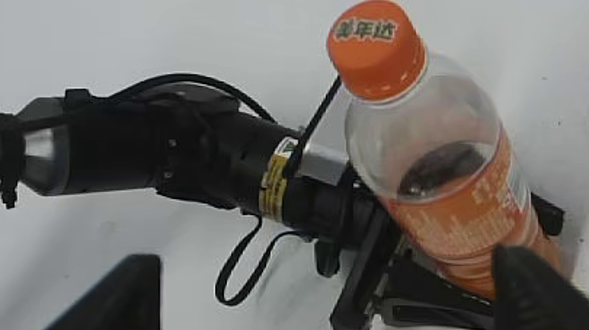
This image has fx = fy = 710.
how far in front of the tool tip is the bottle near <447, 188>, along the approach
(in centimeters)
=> 12.1 cm forward.
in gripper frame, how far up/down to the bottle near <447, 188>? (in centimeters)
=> You'd move 3.9 cm down.
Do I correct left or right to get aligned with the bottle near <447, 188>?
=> Looks like right.
